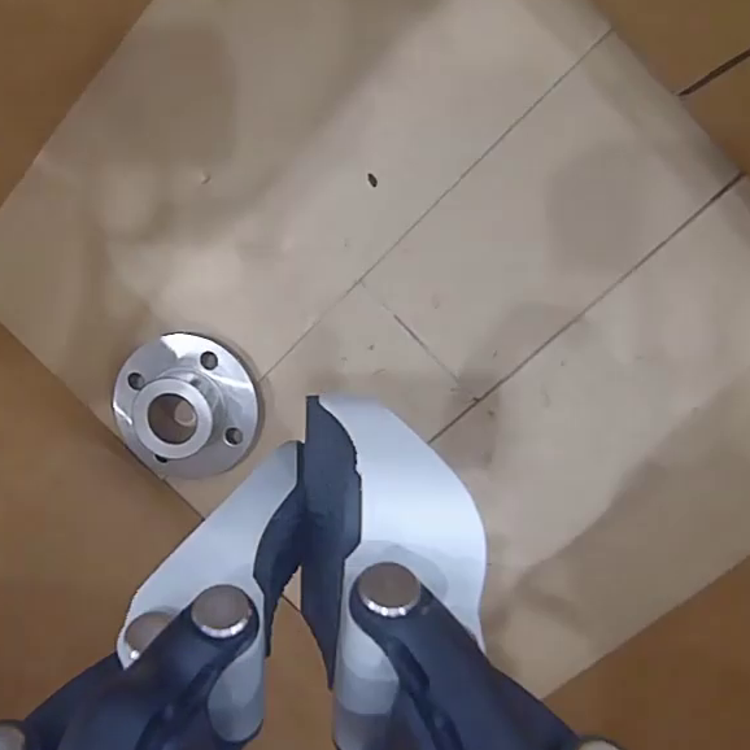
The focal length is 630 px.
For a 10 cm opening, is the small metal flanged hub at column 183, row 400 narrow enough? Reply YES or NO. YES
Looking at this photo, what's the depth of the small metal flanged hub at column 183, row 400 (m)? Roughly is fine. 0.24
